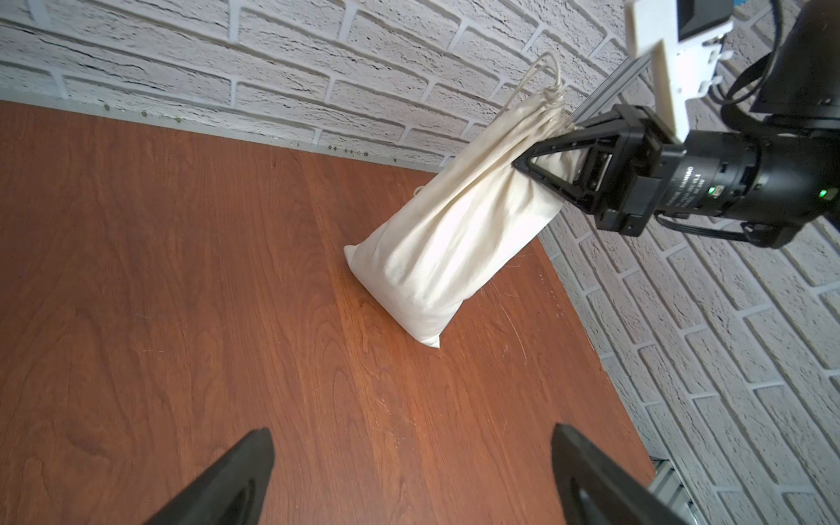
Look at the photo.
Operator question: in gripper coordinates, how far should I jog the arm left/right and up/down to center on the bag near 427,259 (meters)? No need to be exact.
right by 0.01, down by 0.04

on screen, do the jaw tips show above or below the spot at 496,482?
above

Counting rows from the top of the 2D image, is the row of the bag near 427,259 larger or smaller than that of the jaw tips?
smaller

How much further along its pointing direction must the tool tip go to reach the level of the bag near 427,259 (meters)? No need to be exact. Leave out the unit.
0.22

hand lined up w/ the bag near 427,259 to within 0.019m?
no

